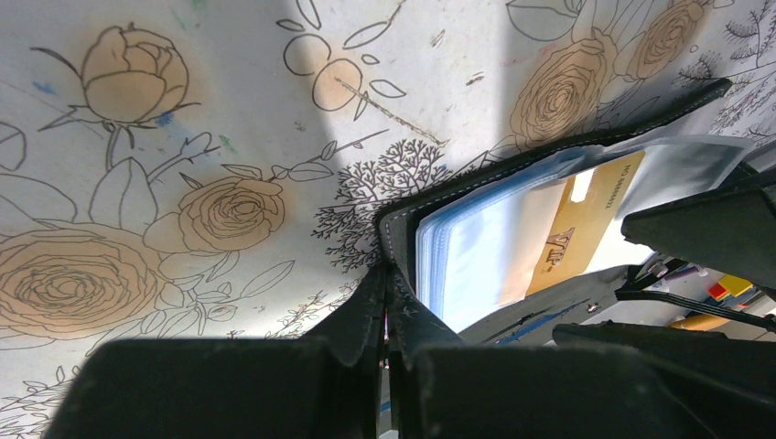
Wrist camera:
Prompt: How far apart are the fingertips and the gold credit card near column 588, row 206? Measure in cm. Return JSON.
Response: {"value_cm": 9.0}

